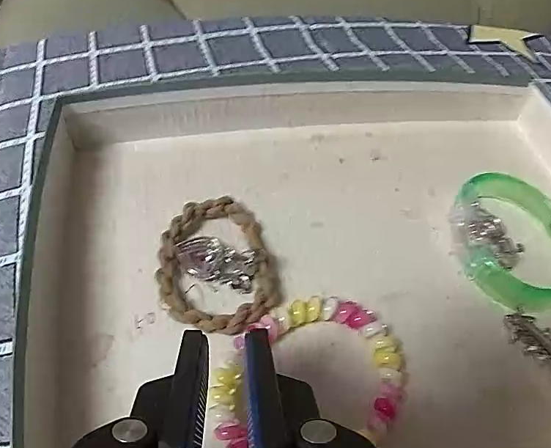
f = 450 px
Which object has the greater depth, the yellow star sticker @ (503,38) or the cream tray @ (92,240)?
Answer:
The yellow star sticker.
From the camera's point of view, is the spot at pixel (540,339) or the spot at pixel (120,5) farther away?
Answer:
The spot at pixel (120,5).
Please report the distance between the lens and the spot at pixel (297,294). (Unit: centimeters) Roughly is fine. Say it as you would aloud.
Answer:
Eighteen centimetres.
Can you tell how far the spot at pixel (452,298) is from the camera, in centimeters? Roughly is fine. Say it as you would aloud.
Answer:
Eighteen centimetres.
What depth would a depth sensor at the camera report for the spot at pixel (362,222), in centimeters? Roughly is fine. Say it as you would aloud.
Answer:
Twenty centimetres.
